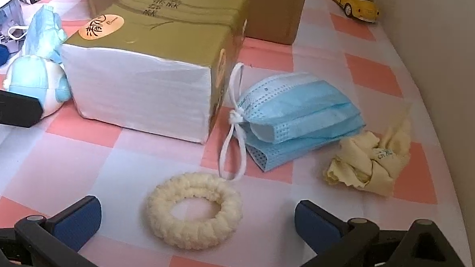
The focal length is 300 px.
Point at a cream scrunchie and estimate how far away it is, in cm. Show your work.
Pixel: (179, 233)
Edges: (146, 211), (241, 211)
Size in pixels = 241 - 146 = 95 px
Physical size ≈ 4.7 cm
Distance from the camera = focal length * physical size / size in pixels = 300 * 4.7 / 95 = 14.8 cm
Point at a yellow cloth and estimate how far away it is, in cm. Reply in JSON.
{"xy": [366, 162], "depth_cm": 14.6}
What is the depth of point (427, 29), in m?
0.231
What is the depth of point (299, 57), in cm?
26.2
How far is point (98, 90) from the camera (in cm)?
17.7
